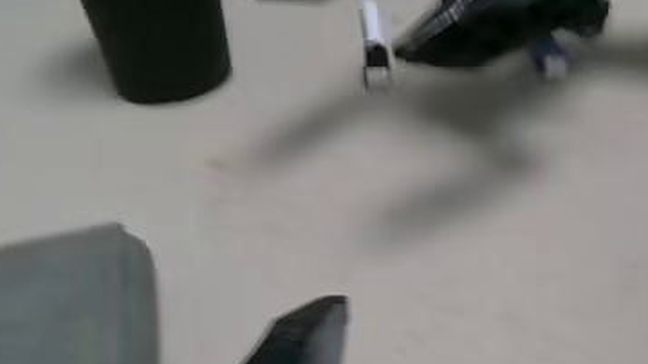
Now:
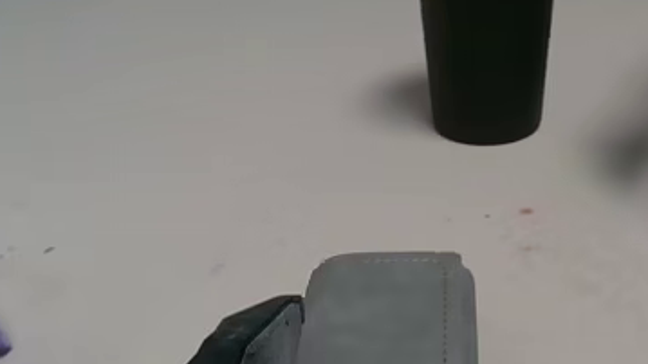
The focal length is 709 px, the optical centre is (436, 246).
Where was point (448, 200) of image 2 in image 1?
[134, 169]
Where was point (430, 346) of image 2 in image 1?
[88, 327]
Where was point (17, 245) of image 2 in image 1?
out of view
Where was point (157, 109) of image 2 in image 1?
out of view
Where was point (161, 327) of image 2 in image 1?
out of view
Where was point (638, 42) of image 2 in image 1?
out of view
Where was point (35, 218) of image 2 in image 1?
out of view
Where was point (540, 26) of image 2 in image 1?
out of view
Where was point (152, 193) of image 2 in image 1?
out of view
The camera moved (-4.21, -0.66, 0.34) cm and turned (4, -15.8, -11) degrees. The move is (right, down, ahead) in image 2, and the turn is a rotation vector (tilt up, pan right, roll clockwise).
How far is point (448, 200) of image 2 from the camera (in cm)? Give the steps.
Match in image 1: (134, 169)
Lens distortion: small
With the camera's turn undone = (134, 169) rotated by (-4, 15.8, 11) degrees = (359, 188)
Parallax in x = 359 − 448 = -89 px
Pixels from centre = 359 − 436 = -77 px
Depth = (focal length × move right − pixels from centre × move ahead) ÷ parallax = (709 × (-4.21) − (-77) × 0.34) ÷ (-89) = (-2984.89 − (-26.18)) ÷ (-89) = -2958.71 ÷ (-89) = 33.2 cm
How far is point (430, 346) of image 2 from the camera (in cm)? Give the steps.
Match in image 1: (88, 327)
Lens distortion: small
With the camera's turn undone = (88, 327) rotated by (-4, 15.8, 11) degrees = (292, 323)
Parallax in x = 292 − 430 = -138 px
Pixels from centre = 292 − 436 = -144 px
Depth = (focal length × move right − pixels from centre × move ahead) ÷ parallax = (709 × (-4.21) − (-144) × 0.34) ÷ (-138) = (-2984.89 − (-48.96)) ÷ (-138) = -2935.93 ÷ (-138) = 21.3 cm
